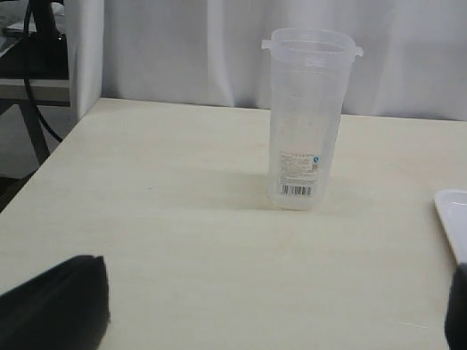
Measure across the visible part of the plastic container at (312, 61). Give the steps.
True size ≈ 17.7 cm
Opposite edges: (312, 30), (312, 207)
Size in the image = 207 - 30 = 177 px
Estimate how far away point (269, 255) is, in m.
0.40
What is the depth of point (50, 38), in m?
0.73
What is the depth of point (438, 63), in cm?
64.8
